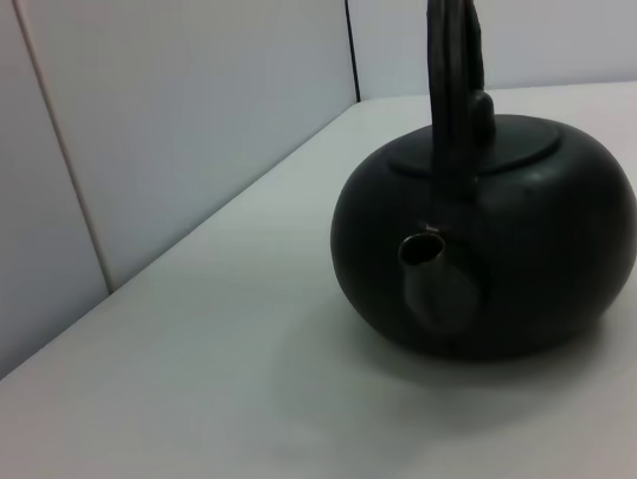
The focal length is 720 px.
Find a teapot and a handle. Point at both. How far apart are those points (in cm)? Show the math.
Teapot: at (490, 237), depth ≈ 27.8 cm
Handle: at (454, 71), depth ≈ 27.4 cm
Gap in the image plane ≈ 6.4 cm
Depth gap = 27.8 - 27.4 = 0.4 cm
Straight-line distance = √(gap in the image plane² + depth gap²) = √(6.4² + 0.4²) = 6.4 cm
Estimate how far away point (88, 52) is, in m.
0.432
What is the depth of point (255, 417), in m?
0.320
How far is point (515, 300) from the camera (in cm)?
28.5
